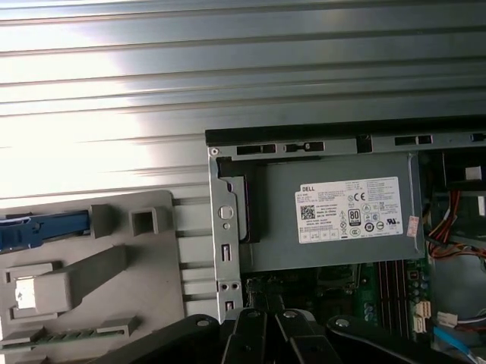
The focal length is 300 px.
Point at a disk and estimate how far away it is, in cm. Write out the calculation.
Location: (46, 230)
Endpoints: (42, 214), (45, 240)
Size in the image = sqrt((45 - 42)**2 + (240 - 214)**2) = 26 px
True size ~ 2.2 cm
Depth = focal length * true size / size in the image = 300 * 2.2 / 26 = 25.4 cm
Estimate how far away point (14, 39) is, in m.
0.369
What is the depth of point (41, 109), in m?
0.369
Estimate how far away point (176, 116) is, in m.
0.372
